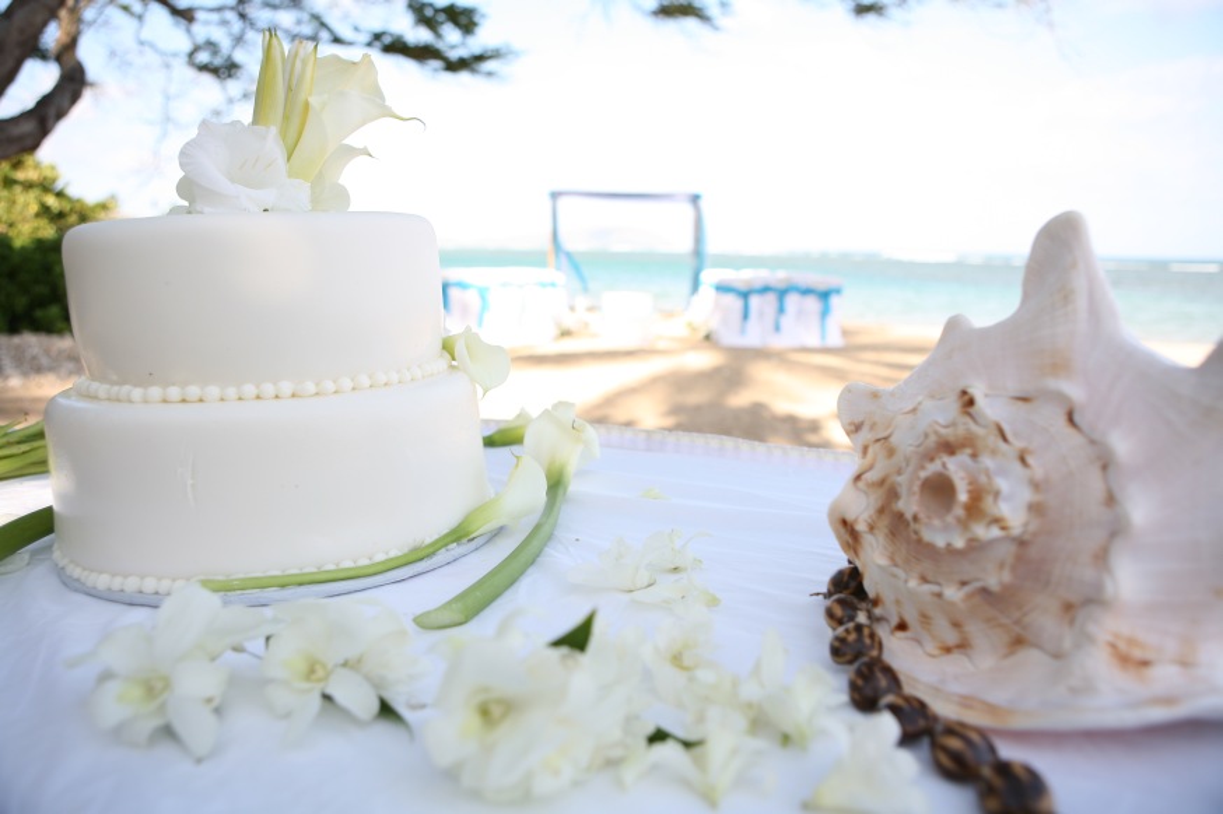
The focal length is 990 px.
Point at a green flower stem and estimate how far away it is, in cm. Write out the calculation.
Position in the image: (343, 572)
Opposite edges: (209, 589), (477, 536)
Size in pixels = √((477 - 209)² + (589 - 536)²) = 273 px
True size ≈ 15.3 cm
Distance = focal length · true size / size in pixels = 990 · 15.3 / 273 = 55.5 cm
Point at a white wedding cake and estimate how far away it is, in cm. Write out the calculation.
Position in the image: (256, 397)
Opposite edges: (51, 444), (449, 360)
Size in pixels = √((449 - 51)² + (444 - 360)²) = 407 px
True size ≈ 23.1 cm
Distance = focal length · true size / size in pixels = 990 · 23.1 / 407 = 56.2 cm
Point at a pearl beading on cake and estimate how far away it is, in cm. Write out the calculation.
Position in the image: (258, 390)
Opposite edges: (73, 390), (448, 368)
Size in pixels = √((448 - 73)² + (390 - 368)²) = 376 px
True size ≈ 21.3 cm
Distance = focal length · true size / size in pixels = 990 · 21.3 / 376 = 56.1 cm
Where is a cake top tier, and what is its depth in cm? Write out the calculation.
Position in the image: (253, 297)
Opposite edges: (69, 302), (438, 291)
Size in pixels = √((438 - 69)² + (302 - 291)²) = 369 px
True size ≈ 21.0 cm
Distance = focal length · true size / size in pixels = 990 · 21.0 / 369 = 56.3 cm
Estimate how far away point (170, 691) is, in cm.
40.5
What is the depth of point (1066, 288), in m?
0.441
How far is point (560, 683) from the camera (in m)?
0.362
